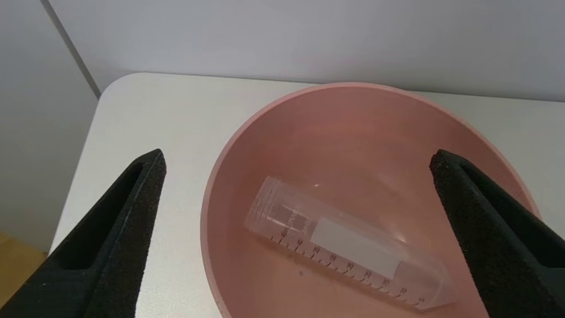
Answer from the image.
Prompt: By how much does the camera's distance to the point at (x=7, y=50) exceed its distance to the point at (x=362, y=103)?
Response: approximately 0.057 m

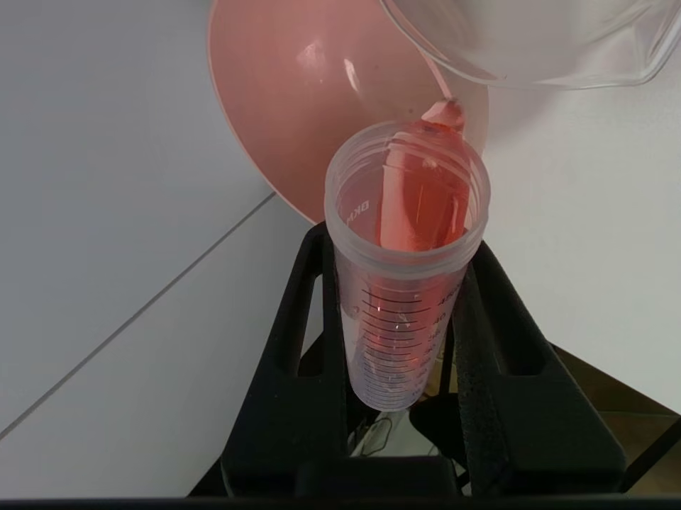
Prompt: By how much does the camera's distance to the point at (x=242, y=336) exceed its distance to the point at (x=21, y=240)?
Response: approximately 0.285 m

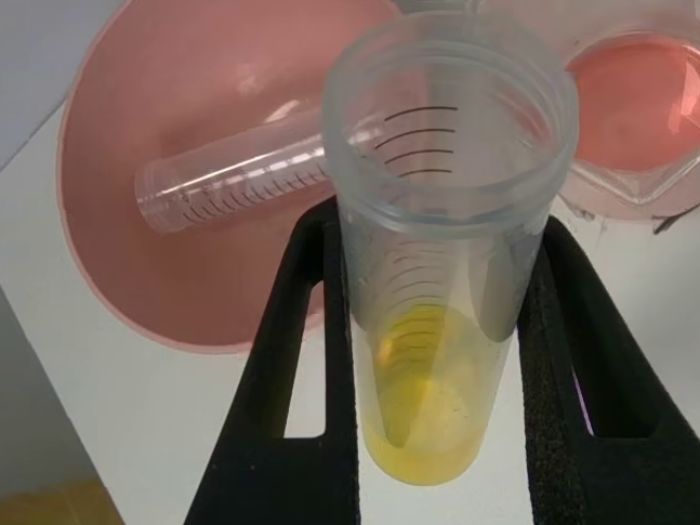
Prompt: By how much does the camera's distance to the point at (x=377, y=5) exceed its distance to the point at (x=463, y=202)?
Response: approximately 0.140 m

